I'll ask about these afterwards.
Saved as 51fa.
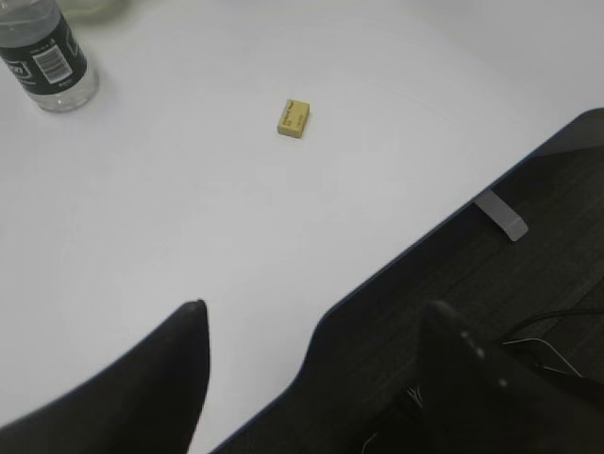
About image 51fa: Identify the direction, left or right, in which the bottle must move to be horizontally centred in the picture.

right

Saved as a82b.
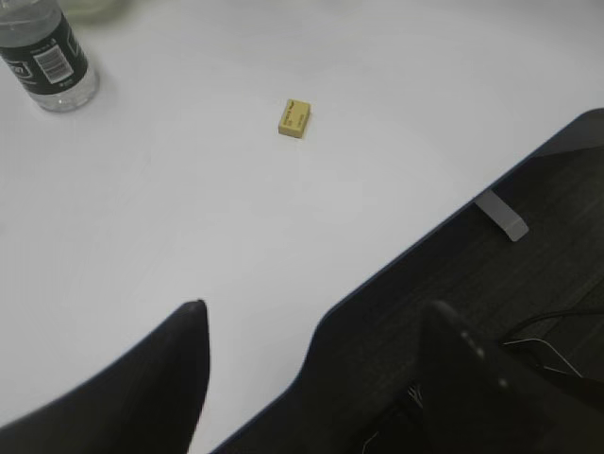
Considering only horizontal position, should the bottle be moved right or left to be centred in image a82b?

right

